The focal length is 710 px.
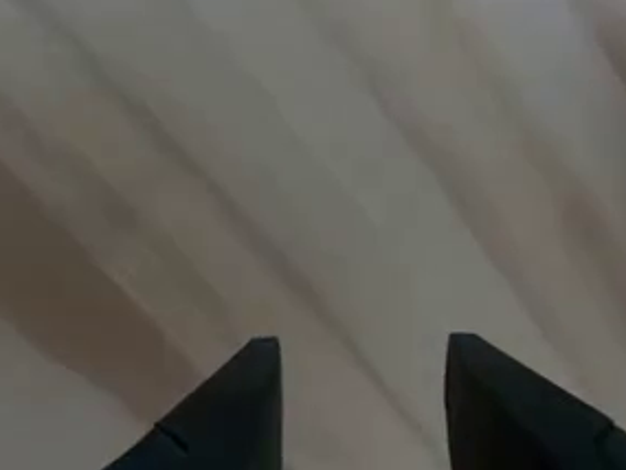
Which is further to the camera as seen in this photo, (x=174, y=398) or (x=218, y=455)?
(x=174, y=398)

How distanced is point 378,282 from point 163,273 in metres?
0.046

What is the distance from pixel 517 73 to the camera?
0.160m

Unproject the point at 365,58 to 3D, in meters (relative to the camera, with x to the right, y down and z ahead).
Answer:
(0.011, -0.036, 0.149)

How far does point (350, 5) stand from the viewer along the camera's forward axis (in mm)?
146

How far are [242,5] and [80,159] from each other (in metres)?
0.043

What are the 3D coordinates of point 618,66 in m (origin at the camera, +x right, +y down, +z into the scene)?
(0.070, -0.039, 0.168)

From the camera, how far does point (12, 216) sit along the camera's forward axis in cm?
13.1

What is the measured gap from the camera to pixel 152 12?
13.4cm

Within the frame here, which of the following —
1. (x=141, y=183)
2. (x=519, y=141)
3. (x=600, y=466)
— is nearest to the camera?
(x=600, y=466)

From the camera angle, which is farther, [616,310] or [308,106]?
[616,310]

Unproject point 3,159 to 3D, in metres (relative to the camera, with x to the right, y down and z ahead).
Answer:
(-0.057, -0.014, 0.129)

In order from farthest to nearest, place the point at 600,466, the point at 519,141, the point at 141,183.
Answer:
the point at 519,141
the point at 141,183
the point at 600,466

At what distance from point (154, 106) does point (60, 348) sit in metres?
0.050

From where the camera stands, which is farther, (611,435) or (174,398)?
(174,398)

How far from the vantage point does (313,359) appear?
0.501 ft

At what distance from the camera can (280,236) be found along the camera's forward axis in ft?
0.484

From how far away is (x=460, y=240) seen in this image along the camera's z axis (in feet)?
0.526

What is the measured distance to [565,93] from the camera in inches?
6.47

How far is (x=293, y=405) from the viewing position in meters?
0.153

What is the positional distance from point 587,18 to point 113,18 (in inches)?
4.11

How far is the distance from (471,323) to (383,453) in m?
0.035

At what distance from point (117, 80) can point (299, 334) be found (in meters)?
0.063
